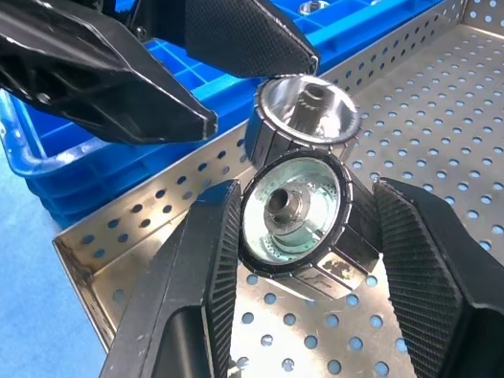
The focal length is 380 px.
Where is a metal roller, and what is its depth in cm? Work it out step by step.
Location: (300, 110)
Endpoints: (248, 125), (358, 114)
Size in pixels = √((358 - 248)² + (125 - 114)²) = 111 px
Actual size ≈ 3.0 cm
Distance from the camera = focal length × actual size / size in pixels = 380 × 3.0 / 111 = 10.3 cm
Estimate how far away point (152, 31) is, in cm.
14.0
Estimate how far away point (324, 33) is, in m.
0.288
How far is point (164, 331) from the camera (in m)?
0.055
